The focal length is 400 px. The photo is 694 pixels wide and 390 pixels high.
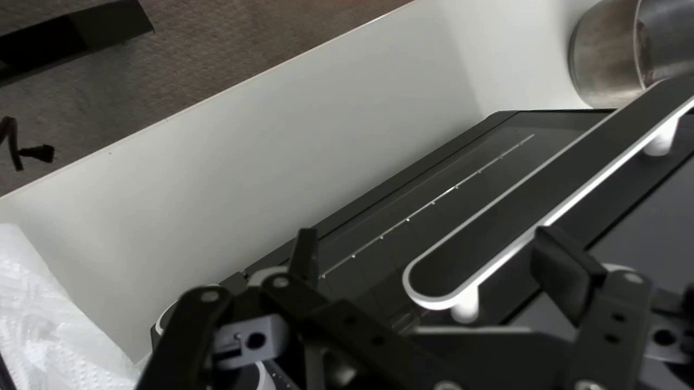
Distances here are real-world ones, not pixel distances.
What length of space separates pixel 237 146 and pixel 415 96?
17.4 cm

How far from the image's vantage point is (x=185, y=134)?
0.30m

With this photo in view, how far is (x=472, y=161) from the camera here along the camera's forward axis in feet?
1.05

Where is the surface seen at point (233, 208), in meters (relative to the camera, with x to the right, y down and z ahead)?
(-0.093, 0.009, 0.319)

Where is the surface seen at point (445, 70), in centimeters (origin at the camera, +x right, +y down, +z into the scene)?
(9.4, -12.6, 39.3)

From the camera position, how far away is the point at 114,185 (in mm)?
282

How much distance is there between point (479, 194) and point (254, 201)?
6.91 inches

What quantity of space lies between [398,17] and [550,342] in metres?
0.34

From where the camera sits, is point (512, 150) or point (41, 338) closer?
point (41, 338)

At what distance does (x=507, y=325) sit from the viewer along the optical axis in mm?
171

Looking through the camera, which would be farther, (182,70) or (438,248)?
(182,70)

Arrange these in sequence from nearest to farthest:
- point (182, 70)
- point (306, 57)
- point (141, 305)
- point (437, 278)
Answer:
point (437, 278), point (141, 305), point (306, 57), point (182, 70)

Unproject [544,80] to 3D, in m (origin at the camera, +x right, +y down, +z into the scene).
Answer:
(0.221, -0.133, 0.453)

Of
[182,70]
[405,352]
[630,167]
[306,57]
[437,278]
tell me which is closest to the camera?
[405,352]

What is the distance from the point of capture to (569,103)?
0.47 meters

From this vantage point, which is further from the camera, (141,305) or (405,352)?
(141,305)

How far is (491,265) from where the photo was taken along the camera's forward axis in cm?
16.3

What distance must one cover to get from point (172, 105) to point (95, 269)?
788mm

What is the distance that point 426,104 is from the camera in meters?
0.39

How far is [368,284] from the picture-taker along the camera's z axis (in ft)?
0.78

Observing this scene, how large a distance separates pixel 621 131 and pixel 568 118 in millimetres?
103

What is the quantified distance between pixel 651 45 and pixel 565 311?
47.2 cm

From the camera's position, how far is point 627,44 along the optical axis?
40.3 centimetres
